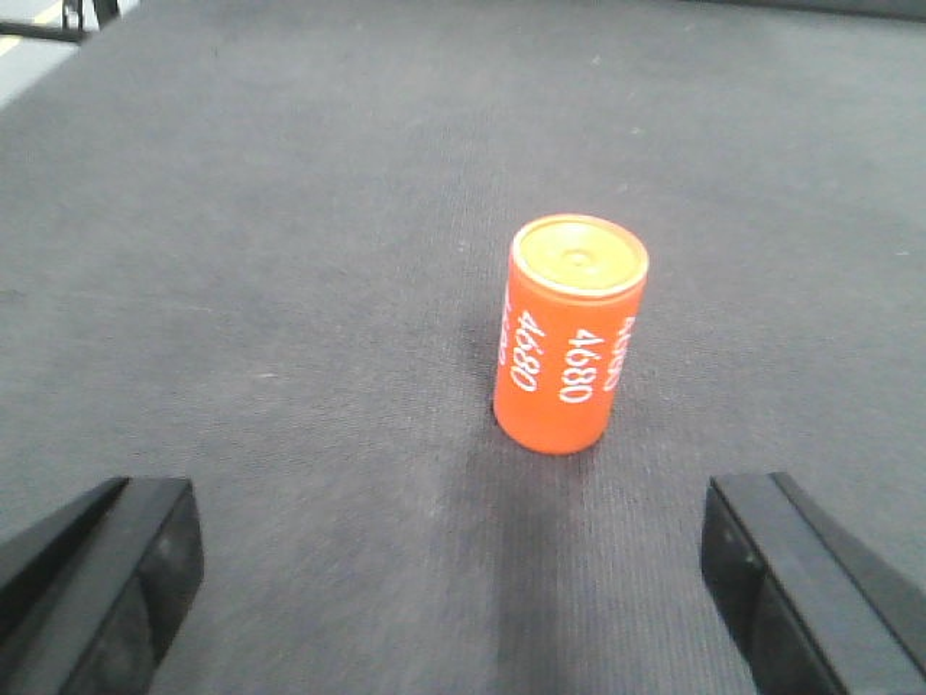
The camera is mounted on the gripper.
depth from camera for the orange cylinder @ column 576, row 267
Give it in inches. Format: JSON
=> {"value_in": 8.6}
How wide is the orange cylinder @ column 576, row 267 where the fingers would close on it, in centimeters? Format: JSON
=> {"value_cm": 4.2}
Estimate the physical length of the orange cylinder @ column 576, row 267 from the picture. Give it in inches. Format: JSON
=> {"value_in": 3.5}
